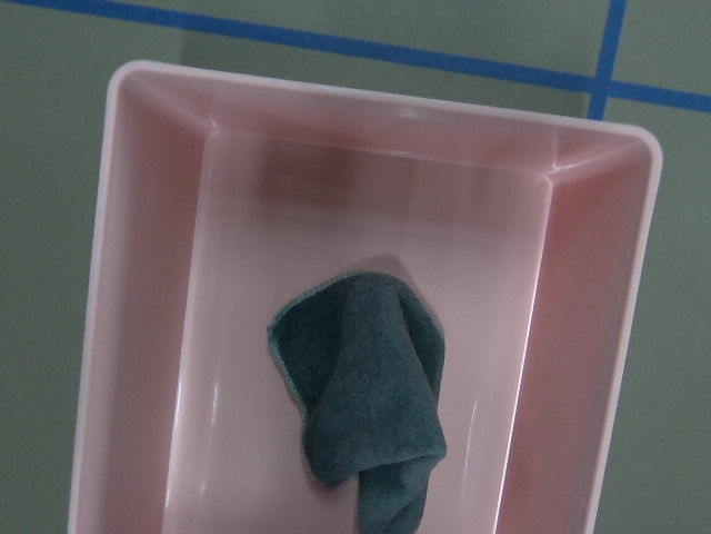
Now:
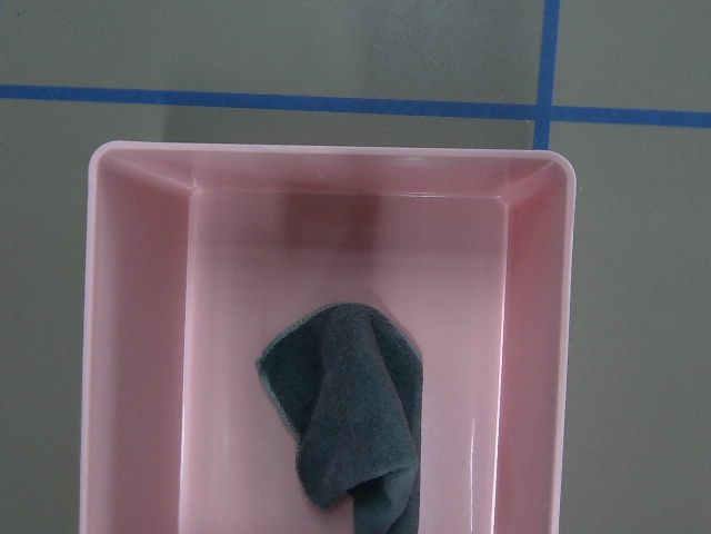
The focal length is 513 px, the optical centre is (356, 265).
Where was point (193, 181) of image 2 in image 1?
[212, 119]
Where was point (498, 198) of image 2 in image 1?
[544, 174]
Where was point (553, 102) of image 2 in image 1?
[613, 77]
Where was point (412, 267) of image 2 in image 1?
[445, 240]
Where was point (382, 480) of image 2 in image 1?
[402, 464]
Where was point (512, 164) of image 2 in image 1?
[592, 137]
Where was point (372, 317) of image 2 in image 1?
[400, 290]
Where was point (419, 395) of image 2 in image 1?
[438, 375]
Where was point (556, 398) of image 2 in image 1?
[610, 395]
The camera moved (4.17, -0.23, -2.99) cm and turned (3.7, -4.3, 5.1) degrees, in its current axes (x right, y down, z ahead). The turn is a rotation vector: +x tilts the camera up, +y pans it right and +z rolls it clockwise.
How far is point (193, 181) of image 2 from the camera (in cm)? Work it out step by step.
Same point in image 1: (212, 119)
Lens distortion: small
Without the rotation = (212, 119) rotated by (-3.7, 4.3, -5.1) degrees = (244, 168)
Shift in x = 244 - 193 = 51 px
Pixels from centre = 244 - 356 = -112 px
Depth = (focal length · move right - pixels from centre · move ahead) / shift = (513 · 4.17 - (-112) · (-2.99)) / 51 = (2139.21 - 334.88) / 51 = 1804.33 / 51 = 35.4 cm
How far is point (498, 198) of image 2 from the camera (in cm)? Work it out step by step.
Same point in image 1: (544, 174)
Lens distortion: small
Without the rotation = (544, 174) rotated by (-3.7, 4.3, -5.1) degrees = (579, 187)
Shift in x = 579 - 498 = 81 px
Pixels from centre = 579 - 356 = 223 px
Depth = (focal length · move right - pixels from centre · move ahead) / shift = (513 · 4.17 - 223 · (-2.99)) / 81 = (2139.21 - (-666.77)) / 81 = 2805.98 / 81 = 34.6 cm
